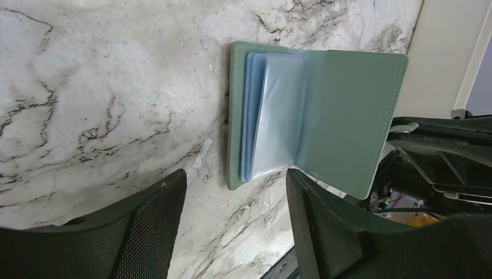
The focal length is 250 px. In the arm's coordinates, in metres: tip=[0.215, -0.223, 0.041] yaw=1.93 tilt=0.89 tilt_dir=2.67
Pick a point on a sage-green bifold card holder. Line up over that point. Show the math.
Sage-green bifold card holder: at (313, 98)
Going straight down, the gripper lands at: (204, 158)
Offset right in the image ≈ 0.085 m
Offset up in the image ≈ 0.036 m
Image right, in the arm's axes = (cos(yaw), sin(yaw)) = (cos(1.93), sin(1.93)) = (-0.352, 0.936)
Image up, in the arm's axes = (-sin(yaw), cos(yaw)) = (-0.936, -0.352)
Move = offset right × image right + offset up × image up = 0.085 × (-0.352, 0.936) + 0.036 × (-0.936, -0.352) = (-0.064, 0.067) m
Goal = tip + move = (0.215, -0.223) + (-0.064, 0.067) = (0.151, -0.156) m
Distance to move = √((-0.064)² + 0.067²) = 0.093 m
Lined up before the move (within 0.02 m)? 0.093 ≥ 0.02, so no
